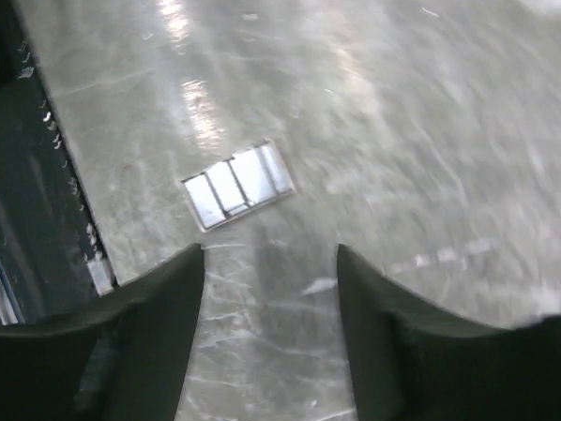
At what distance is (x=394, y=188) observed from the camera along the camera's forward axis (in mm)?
197

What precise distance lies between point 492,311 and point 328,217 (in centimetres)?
10.7

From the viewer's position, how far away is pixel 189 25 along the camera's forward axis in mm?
189

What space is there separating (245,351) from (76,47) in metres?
0.19

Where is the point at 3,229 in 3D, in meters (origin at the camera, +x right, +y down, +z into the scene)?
(-0.160, 0.011, 0.212)

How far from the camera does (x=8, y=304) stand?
219mm

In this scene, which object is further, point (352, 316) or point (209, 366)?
point (209, 366)

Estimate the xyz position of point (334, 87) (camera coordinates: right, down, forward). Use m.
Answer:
(0.028, -0.064, 0.190)

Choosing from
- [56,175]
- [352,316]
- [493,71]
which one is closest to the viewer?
[352,316]

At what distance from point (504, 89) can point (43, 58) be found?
24.3 cm

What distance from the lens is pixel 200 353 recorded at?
0.22 metres

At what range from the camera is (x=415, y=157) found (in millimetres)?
194

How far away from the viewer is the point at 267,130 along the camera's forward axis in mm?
196

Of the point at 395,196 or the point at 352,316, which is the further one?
the point at 395,196

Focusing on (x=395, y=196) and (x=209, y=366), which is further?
(x=209, y=366)

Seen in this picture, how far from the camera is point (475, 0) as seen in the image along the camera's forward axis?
7.05 inches

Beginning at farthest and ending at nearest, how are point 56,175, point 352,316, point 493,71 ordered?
point 56,175 > point 493,71 > point 352,316

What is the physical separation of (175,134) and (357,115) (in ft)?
0.32

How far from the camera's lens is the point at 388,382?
0.07 metres

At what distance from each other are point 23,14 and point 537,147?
0.914 ft

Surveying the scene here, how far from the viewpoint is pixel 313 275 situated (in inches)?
8.18

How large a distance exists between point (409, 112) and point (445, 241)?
7.2 cm

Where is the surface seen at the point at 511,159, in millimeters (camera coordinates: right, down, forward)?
(121, -27, 191)
